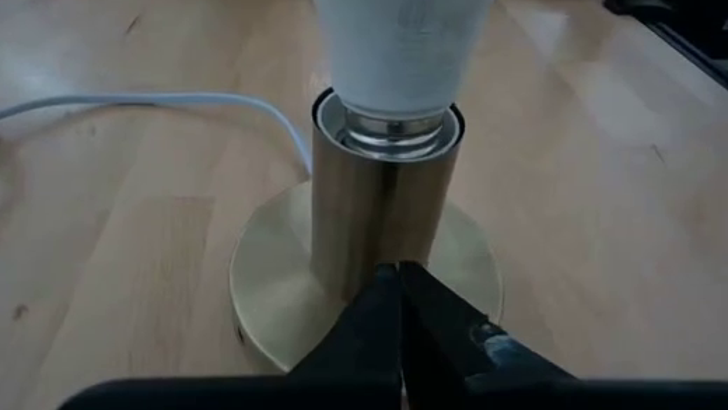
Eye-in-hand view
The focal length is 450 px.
The extra depth of the spot at (156, 128) over the brushed brassy metal socket at (381, 234) is 107 millimeters.
Relative to the camera, the spot at (378, 163) sits at a depth of 112 millimeters.
Looking at the spot at (527, 239) and the spot at (280, 136), the one further back is the spot at (280, 136).
In camera coordinates, the spot at (527, 58) has a depth of 332 millimeters.
A string stretched from the brushed brassy metal socket at (381, 234) to the spot at (378, 163) would measure 26 millimeters.
Straight-line distance, the spot at (527, 58) to the spot at (156, 128): 257 millimeters.
